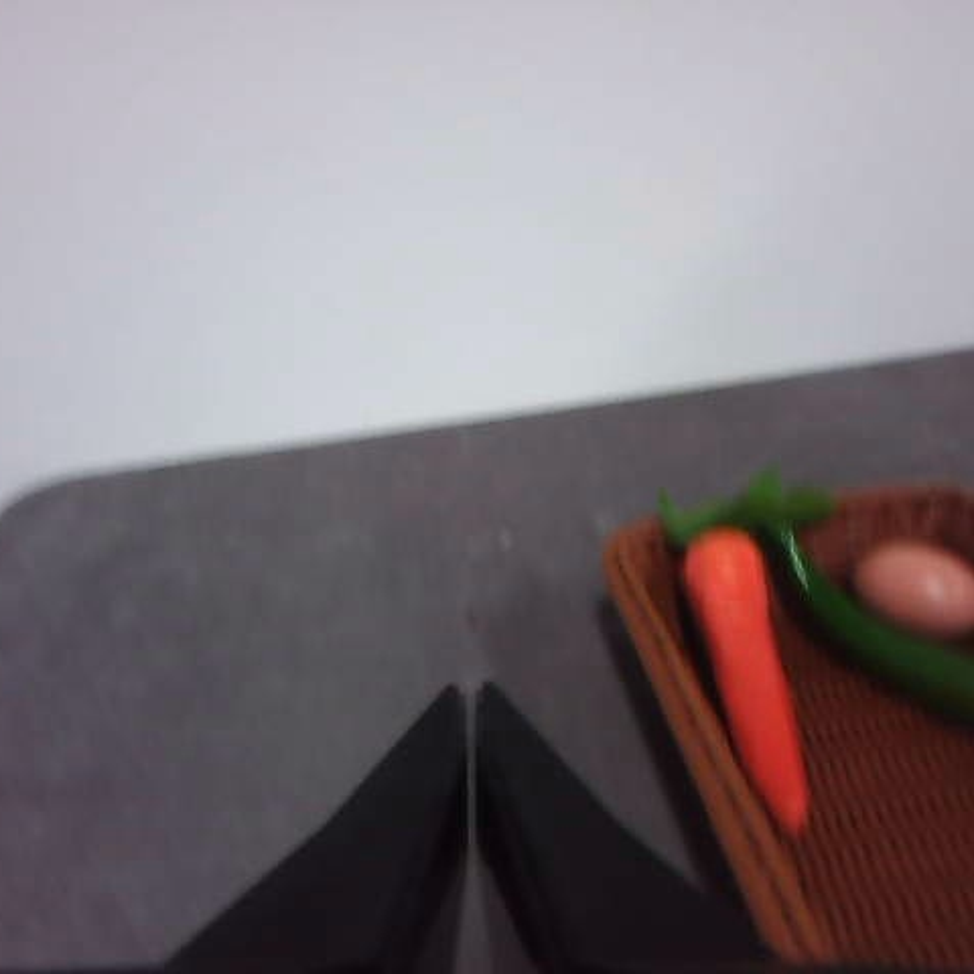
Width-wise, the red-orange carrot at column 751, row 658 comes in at 2.8 cm.
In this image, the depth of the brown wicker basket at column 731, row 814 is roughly 30.4 cm.
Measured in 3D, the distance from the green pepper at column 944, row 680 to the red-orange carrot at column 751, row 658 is 8.0 cm.
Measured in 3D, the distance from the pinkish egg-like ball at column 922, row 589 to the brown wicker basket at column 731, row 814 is 18.5 cm.
